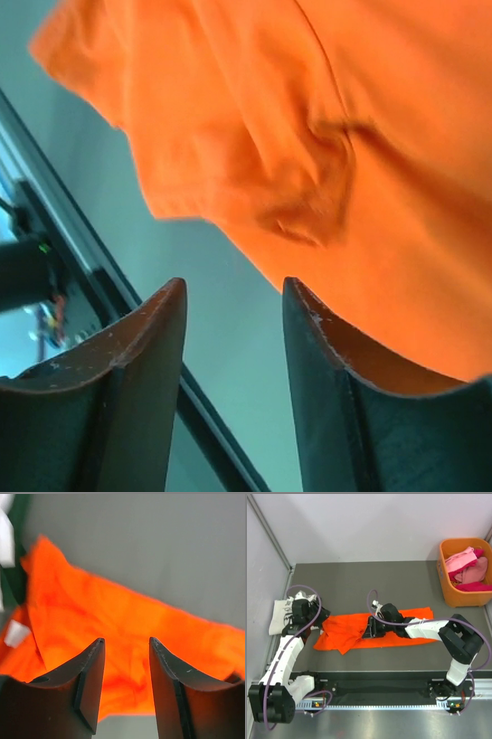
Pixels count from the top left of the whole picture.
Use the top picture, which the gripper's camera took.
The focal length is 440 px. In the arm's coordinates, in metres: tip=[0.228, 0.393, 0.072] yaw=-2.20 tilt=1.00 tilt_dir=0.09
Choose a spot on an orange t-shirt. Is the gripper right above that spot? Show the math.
Orange t-shirt: pixel (390, 123)
Going straight down, the gripper lands at: (326, 259)
Offset right in the image ≈ 0.032 m
Offset up in the image ≈ 0.055 m
Image right, in the arm's axes = (cos(yaw), sin(yaw)) = (cos(-2.20), sin(-2.20)) = (-0.589, -0.808)
Image up, in the arm's axes = (-sin(yaw), cos(yaw)) = (0.808, -0.589)
Move = offset right × image right + offset up × image up = 0.032 × (-0.589, -0.808) + 0.055 × (0.808, -0.589) = (0.026, -0.058) m
Goal = tip + move = (0.228, 0.393) + (0.026, -0.058) = (0.254, 0.335) m
Length of the move = √(0.026² + (-0.058)²) = 0.064 m
Lined up (within 0.02 m)? 0.064 ≥ 0.02, so no
